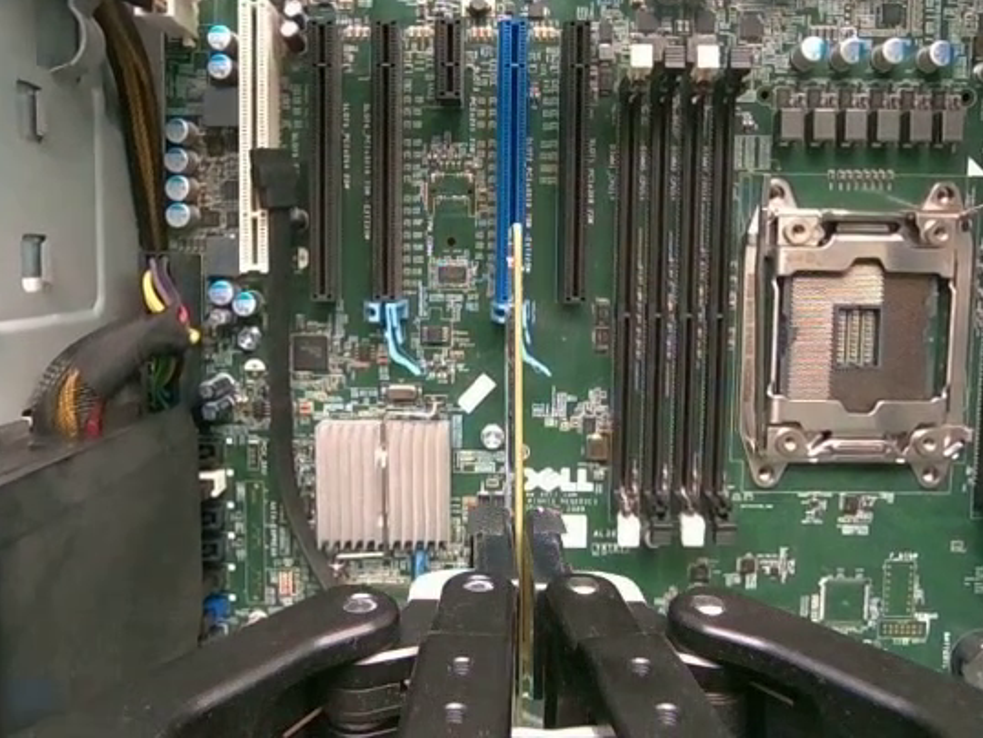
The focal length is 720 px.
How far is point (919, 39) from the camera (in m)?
0.235
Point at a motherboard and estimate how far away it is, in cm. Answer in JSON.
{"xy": [439, 97], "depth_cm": 22.8}
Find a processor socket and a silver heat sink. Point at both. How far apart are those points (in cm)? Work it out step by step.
Processor socket: at (854, 329), depth ~ 24.0 cm
Silver heat sink: at (384, 481), depth ~ 24.0 cm
Difference in the image plane ~ 16.5 cm
Depth difference = 24.0 - 24.0 = 0.0 cm
Straight-line distance = sqrt(difference in the image plane**2 + depth difference**2) = sqrt(16.5**2 + 0.0**2) = 16.5 cm
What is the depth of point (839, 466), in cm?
24.5
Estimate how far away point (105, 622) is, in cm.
16.6
